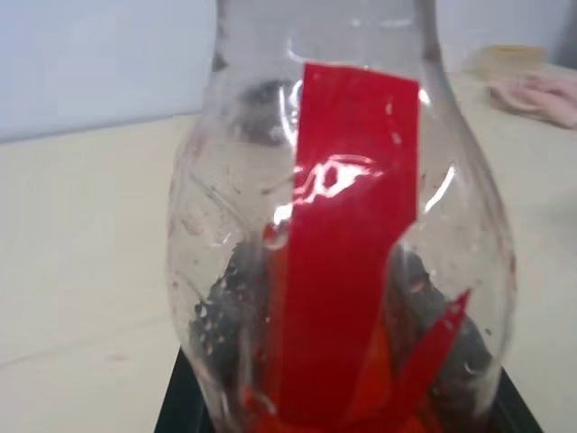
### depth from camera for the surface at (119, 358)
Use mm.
216 millimeters.

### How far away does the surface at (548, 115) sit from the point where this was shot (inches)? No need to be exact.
19 inches.

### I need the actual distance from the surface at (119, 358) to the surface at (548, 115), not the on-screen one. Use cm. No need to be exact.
59 centimeters.

